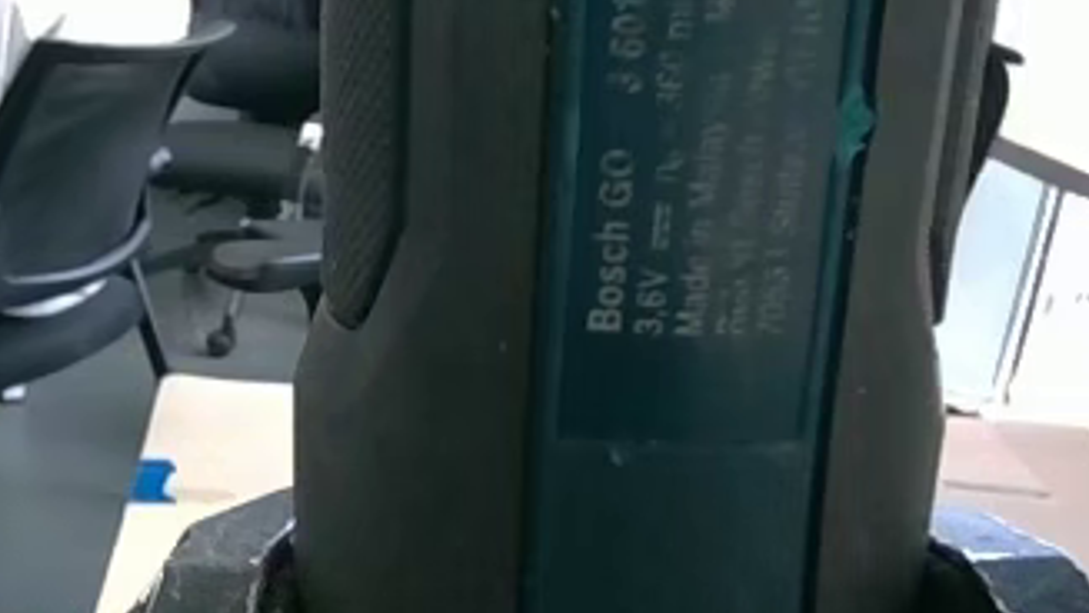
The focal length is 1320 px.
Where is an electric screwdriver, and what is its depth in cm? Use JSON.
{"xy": [647, 178], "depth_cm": 6.0}
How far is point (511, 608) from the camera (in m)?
0.067
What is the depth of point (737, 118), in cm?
6.0
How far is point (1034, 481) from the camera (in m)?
0.700
